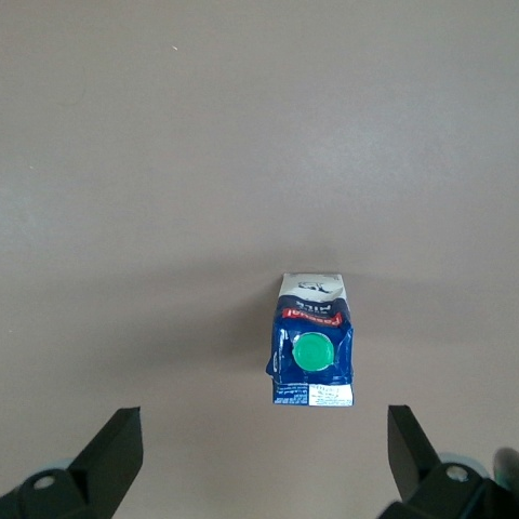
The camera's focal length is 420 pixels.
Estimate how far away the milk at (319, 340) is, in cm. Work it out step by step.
Physical size ≈ 6.9 cm
Endpoints: (271, 340), (351, 340)
Size in the image = 351 - 271 = 80 px
Depth = focal length · physical size / size in the image = 420 · 6.9 / 80 = 36.2 cm
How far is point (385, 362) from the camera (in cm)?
56.1
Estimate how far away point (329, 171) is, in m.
0.527
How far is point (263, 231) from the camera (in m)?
0.541
